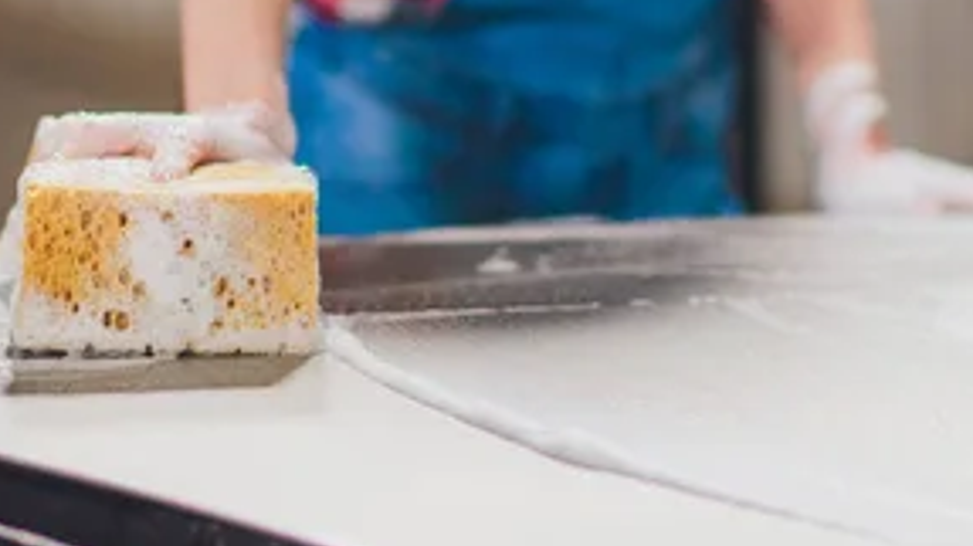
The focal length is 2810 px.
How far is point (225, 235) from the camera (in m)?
1.239
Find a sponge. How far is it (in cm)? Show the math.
Pixel: (167, 262)
Endpoints: (25, 259), (320, 262)
Size in pixels = √((320 − 25)² + (262 − 259)²) = 295 px
Actual size ≈ 13.0 cm
Depth = focal length × actual size ÷ size in pixels = 2810 × 13.0 ÷ 295 = 123.8 cm
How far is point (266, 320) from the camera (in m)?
1.240
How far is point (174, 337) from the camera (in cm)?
123.7
